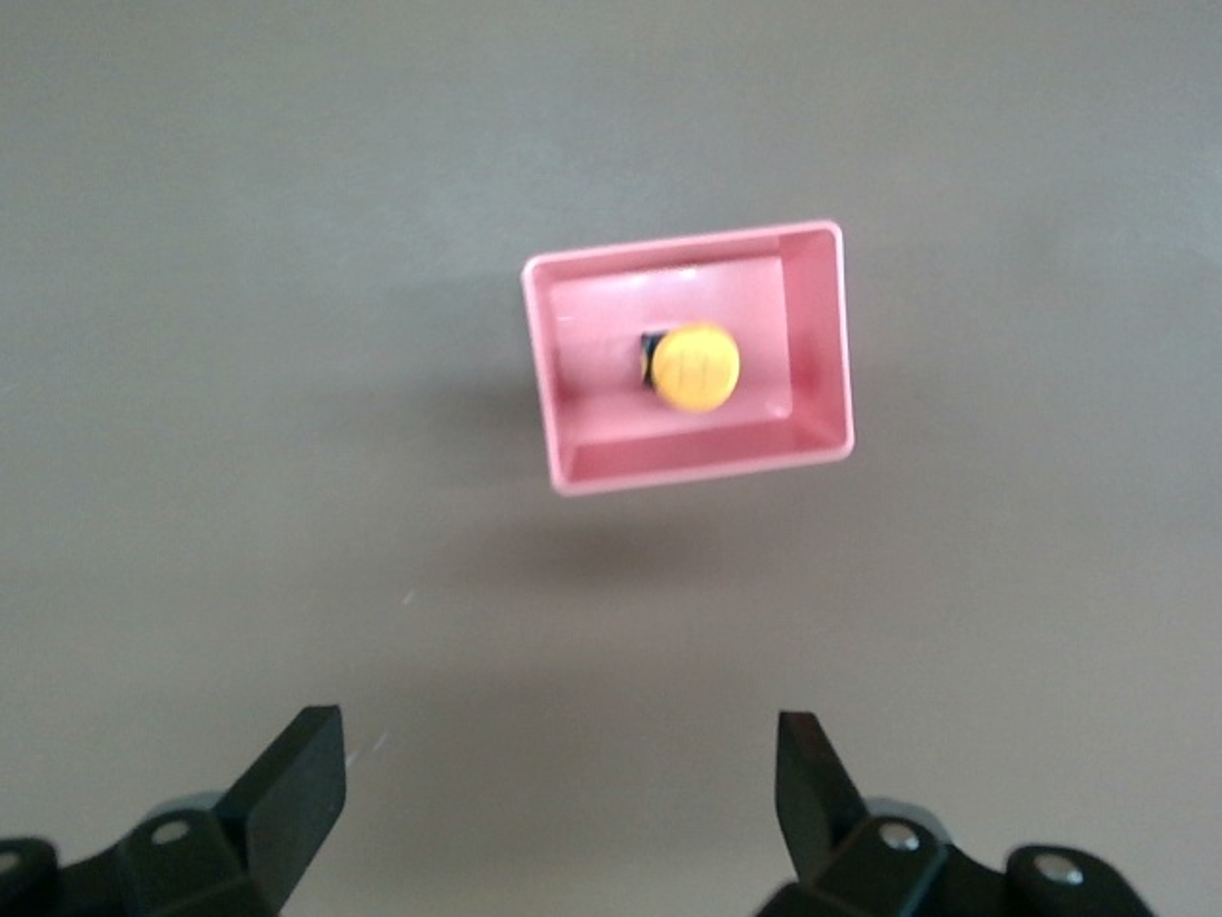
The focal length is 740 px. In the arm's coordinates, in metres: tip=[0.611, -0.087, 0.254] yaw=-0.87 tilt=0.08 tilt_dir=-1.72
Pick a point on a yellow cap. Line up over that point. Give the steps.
Yellow cap: pixel (694, 367)
Going straight down, the gripper lands at: (567, 486)
Error right in the image ≈ 0.057 m
Error up in the image ≈ 0.071 m
Image right, in the arm's axes = (cos(yaw), sin(yaw)) = (cos(-0.87), sin(-0.87)) = (0.645, -0.764)
Image up, in the arm's axes = (-sin(yaw), cos(yaw)) = (0.764, 0.645)
Move = error right · image right + error up · image up = 0.057 · (0.645, -0.764) + 0.071 · (0.764, 0.645) = (0.091, 0.002) m
Goal = tip + move = (0.611, -0.087) + (0.091, 0.002) = (0.702, -0.085) m
Length of the move = √(0.091² + 0.002²) = 0.091 m
Lined up already (within 0.02 m)? 0.091 ≥ 0.02, so no
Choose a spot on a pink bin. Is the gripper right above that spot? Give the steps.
Pink bin: pixel (770, 285)
Going straight down, the gripper lands at: (567, 486)
Error right in the image ≈ 0.113 m
Error up in the image ≈ 0.110 m
Image right, in the arm's axes = (cos(yaw), sin(yaw)) = (cos(-0.87), sin(-0.87)) = (0.645, -0.764)
Image up, in the arm's axes = (-sin(yaw), cos(yaw)) = (0.764, 0.645)
Move = error right · image right + error up · image up = 0.113 · (0.645, -0.764) + 0.110 · (0.764, 0.645) = (0.157, -0.015) m
Goal = tip + move = (0.611, -0.087) + (0.157, -0.015) = (0.768, -0.102) m
Length of the move = √(0.157² + (-0.015)²) = 0.158 m
Lined up (within 0.02 m)? 0.158 ≥ 0.02, so no
